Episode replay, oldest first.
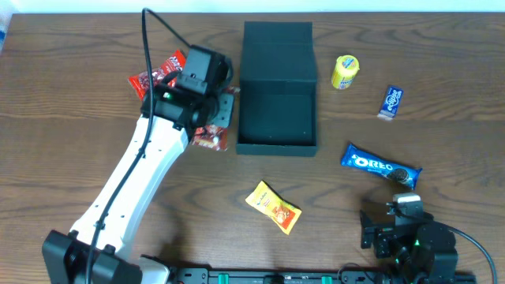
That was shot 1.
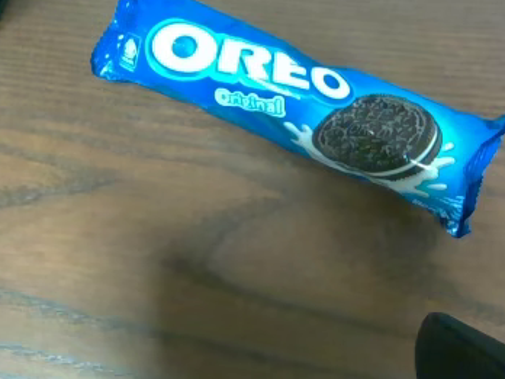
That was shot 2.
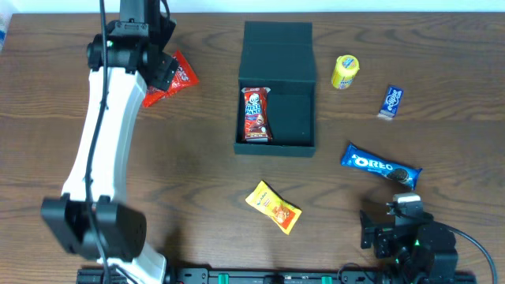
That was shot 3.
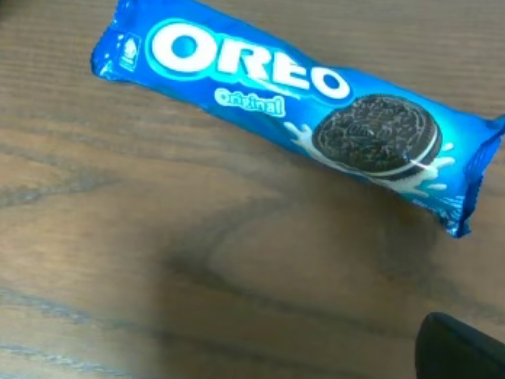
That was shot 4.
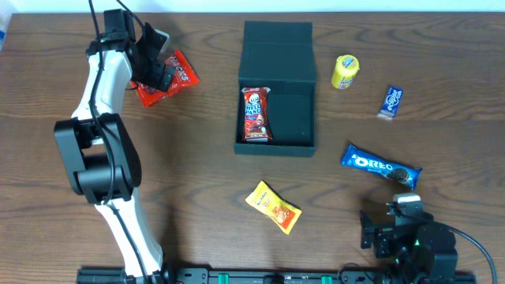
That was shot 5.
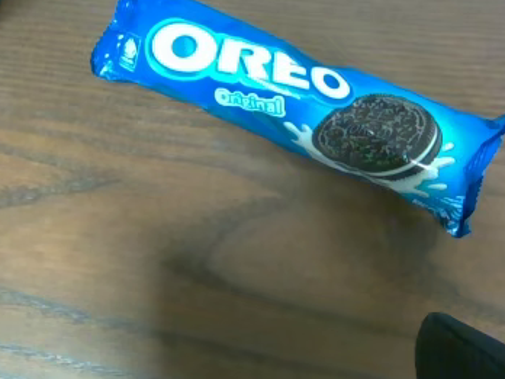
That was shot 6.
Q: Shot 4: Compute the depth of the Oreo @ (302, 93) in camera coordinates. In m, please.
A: About 0.196m
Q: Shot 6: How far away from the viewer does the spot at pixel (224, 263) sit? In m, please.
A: About 0.207m
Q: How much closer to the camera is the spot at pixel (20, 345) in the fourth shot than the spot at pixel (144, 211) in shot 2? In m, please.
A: 0.029m
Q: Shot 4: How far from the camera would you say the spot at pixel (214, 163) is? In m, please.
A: About 0.224m
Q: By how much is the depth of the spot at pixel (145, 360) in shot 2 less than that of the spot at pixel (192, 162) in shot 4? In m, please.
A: 0.036m
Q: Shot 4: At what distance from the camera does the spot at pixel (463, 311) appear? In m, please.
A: About 0.215m
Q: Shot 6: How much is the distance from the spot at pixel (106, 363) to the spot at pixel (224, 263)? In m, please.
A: About 0.064m
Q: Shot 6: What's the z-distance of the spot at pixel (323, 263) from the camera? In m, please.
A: About 0.214m
